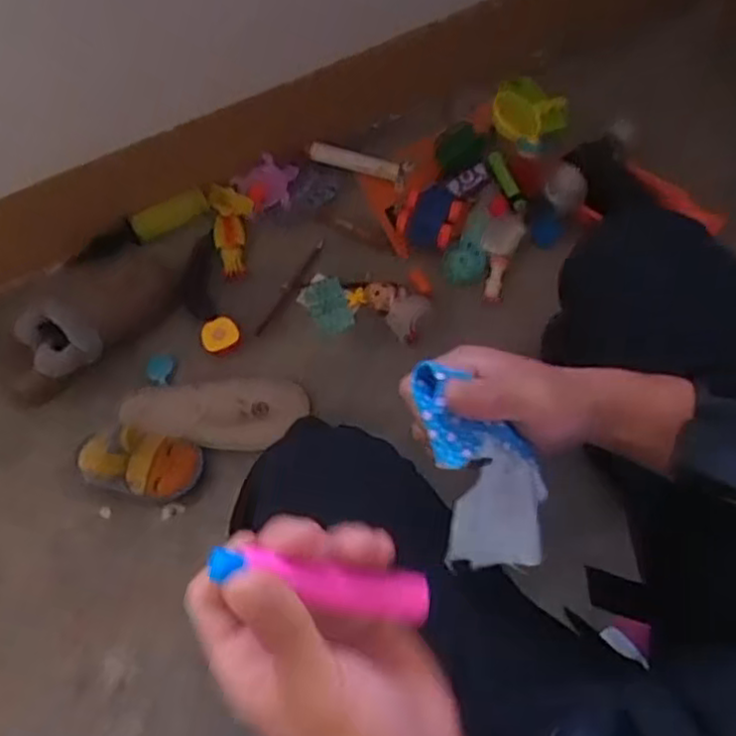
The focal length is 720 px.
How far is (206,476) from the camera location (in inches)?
38.00

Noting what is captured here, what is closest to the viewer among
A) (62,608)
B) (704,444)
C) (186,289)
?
(704,444)

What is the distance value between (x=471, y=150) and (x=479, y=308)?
0.295 meters

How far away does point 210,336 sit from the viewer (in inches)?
40.13

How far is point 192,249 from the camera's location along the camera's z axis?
1066mm

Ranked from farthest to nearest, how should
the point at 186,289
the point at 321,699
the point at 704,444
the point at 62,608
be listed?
the point at 186,289
the point at 62,608
the point at 704,444
the point at 321,699

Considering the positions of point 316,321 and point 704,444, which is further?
point 316,321

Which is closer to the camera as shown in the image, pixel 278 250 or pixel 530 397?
pixel 530 397

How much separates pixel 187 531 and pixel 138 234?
0.447 metres

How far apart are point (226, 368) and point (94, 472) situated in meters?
0.220

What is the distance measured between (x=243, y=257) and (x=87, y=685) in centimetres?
60.8

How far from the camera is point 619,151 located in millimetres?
1091

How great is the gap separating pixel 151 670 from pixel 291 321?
496mm

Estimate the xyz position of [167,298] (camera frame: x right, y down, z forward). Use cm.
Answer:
(-28.8, -10.0, 103.8)

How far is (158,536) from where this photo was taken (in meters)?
0.948

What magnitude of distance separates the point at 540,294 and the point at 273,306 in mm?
389

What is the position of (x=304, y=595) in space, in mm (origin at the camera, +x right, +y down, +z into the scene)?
(-25, 88, 280)

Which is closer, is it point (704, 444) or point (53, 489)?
point (704, 444)

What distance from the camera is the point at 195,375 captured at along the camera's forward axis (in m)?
1.019

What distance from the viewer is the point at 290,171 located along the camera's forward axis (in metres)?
1.106

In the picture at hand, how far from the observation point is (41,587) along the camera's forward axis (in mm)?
963

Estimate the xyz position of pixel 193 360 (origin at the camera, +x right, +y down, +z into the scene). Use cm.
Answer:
(-24.4, -1.0, 101.4)

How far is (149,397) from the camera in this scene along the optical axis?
3.317ft
